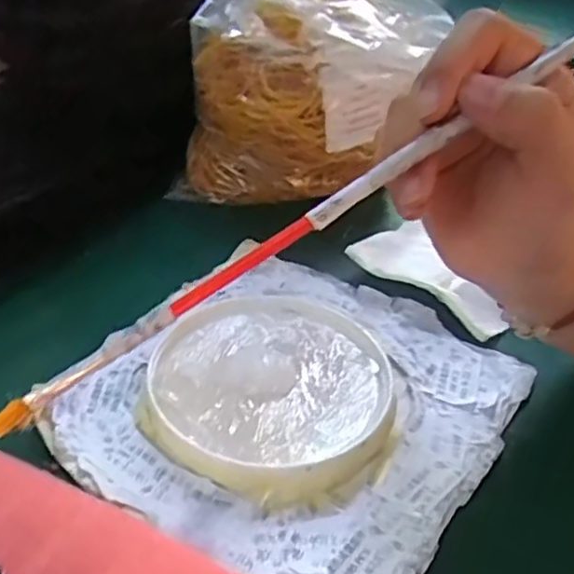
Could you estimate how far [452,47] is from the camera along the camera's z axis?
0.218 metres

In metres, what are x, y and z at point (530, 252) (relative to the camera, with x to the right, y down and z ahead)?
(0.094, -0.013, 0.257)

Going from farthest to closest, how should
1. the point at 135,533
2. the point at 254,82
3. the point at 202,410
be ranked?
the point at 254,82, the point at 202,410, the point at 135,533

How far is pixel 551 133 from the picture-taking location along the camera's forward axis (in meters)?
0.221

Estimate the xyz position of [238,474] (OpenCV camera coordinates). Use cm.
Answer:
(-2.1, 8.1, 27.7)

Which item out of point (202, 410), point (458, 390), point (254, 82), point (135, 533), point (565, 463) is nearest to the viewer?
point (135, 533)

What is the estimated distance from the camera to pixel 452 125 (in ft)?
0.729

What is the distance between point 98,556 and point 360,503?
0.110 meters

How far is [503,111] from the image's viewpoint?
0.710 ft

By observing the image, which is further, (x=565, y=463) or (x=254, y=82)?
(x=254, y=82)

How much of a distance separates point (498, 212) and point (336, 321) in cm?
12.8

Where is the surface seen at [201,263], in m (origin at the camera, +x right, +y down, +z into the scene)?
(-0.065, -0.018, 0.494)

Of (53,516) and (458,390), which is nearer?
(53,516)

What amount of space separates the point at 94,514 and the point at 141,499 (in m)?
0.023

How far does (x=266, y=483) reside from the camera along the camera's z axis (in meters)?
0.277

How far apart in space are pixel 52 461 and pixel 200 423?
0.069 m

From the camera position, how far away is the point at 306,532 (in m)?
0.268

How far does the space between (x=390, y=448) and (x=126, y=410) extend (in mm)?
130

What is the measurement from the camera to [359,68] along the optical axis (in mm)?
428

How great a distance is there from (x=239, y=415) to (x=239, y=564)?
2.73 inches

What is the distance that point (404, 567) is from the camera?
257 mm

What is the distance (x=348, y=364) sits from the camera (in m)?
0.336

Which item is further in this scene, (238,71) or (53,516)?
(238,71)
